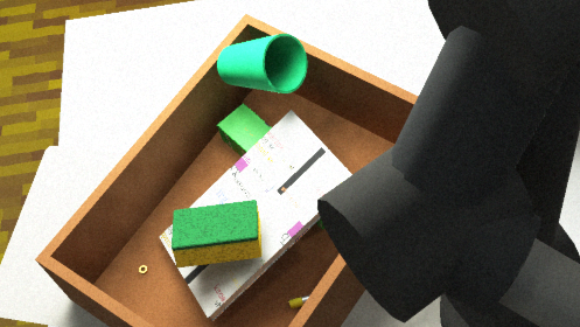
The scene depth at the spot at pixel 224,218 is 104.7 cm.
Between the sponge at 216,234 and the spot at pixel 384,141, the more distant from the lens is the spot at pixel 384,141.
Measured point to point, the sponge at 216,234 and the cup at 278,63 are 24.2 cm apart.
The cup at 278,63 sits 114.7 cm from the camera.
Depth-wise, the book at 281,202 exceeds the spot at pixel 384,178 by 46.1 cm.
The spot at pixel 339,113 has a depth from the camera of 122.4 cm.
The vector from the book at 281,202 to the spot at pixel 384,178 has a length of 46.8 cm.
The estimated depth of the spot at pixel 461,218 from the camera is 60.7 cm.
